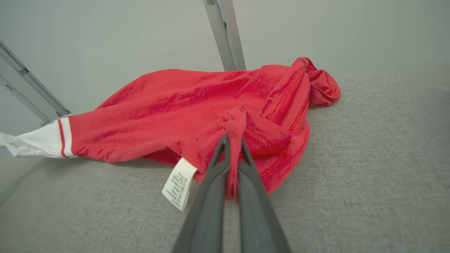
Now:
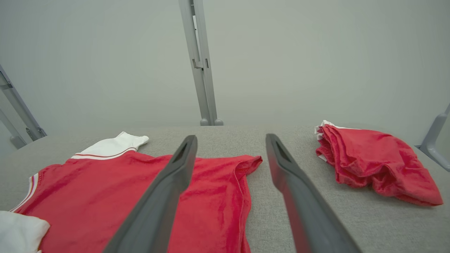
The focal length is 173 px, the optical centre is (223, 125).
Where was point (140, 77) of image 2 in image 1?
[143, 35]
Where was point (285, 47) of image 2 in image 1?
out of view
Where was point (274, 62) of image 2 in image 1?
out of view
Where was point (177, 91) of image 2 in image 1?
[190, 45]
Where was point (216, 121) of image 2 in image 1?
hidden
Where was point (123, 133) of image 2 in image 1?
hidden
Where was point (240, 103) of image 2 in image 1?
[279, 49]
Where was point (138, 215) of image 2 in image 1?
on the gripper
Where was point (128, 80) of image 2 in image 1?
[131, 41]
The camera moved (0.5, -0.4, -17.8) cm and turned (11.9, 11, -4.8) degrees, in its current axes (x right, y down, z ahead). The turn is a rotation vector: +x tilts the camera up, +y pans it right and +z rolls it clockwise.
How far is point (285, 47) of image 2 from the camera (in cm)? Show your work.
Same point in image 1: out of view, so can't triangulate
Depth by eye ≈ 59.9 cm
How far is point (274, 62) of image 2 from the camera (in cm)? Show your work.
Same point in image 1: out of view, so can't triangulate
Depth by eye ≈ 63.0 cm
